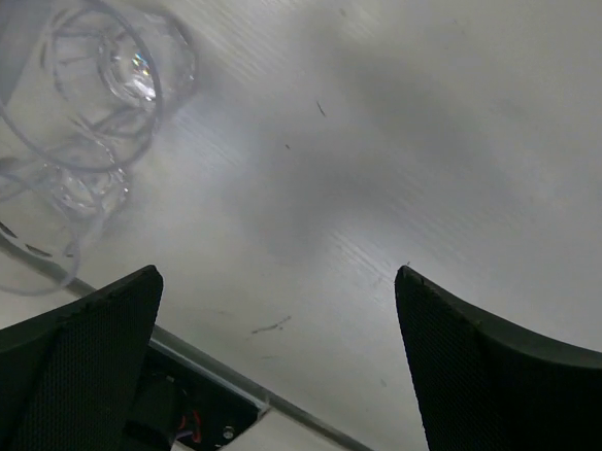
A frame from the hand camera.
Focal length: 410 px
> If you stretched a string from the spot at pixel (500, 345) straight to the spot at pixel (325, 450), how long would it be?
16.3 inches.
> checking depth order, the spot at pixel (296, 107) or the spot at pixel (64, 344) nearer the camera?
The spot at pixel (64, 344).
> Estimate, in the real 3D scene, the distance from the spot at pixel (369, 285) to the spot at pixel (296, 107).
6.1 inches.
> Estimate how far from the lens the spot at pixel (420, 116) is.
10.5 inches.
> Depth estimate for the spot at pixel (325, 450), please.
16.9 inches.
